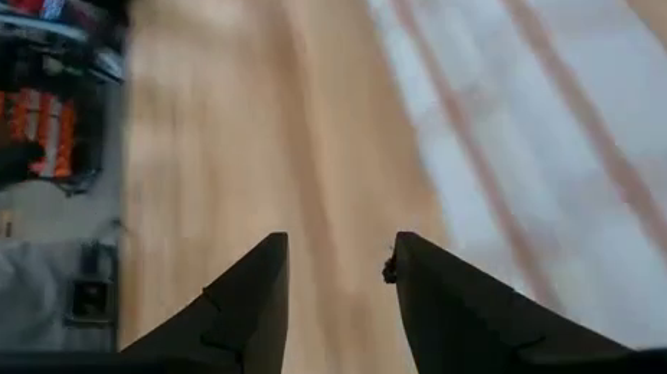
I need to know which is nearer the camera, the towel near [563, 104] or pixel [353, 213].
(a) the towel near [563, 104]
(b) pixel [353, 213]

(a) the towel near [563, 104]

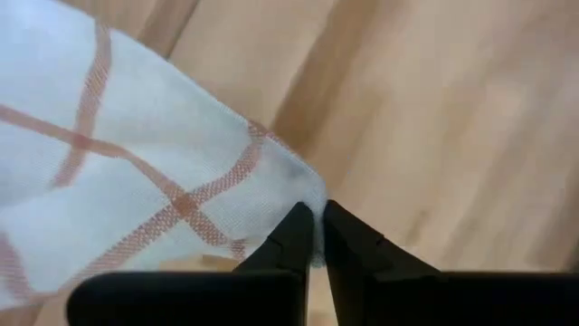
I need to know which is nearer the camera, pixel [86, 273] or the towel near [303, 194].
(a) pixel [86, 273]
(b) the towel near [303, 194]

(b) the towel near [303, 194]

